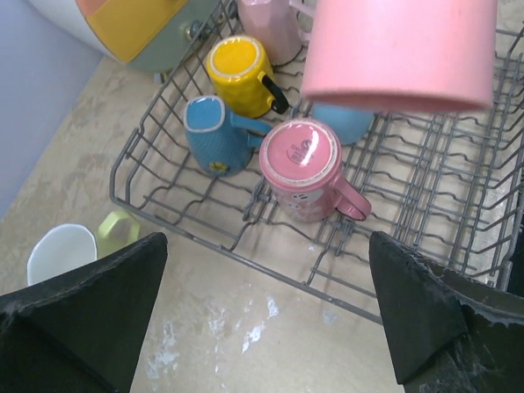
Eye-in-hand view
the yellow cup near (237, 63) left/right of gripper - left
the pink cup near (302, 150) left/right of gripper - right
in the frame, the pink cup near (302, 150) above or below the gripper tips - above
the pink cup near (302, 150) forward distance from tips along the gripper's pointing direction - 18.5 cm
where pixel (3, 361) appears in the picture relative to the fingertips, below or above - below
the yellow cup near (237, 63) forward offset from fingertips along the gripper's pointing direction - 33.9 cm
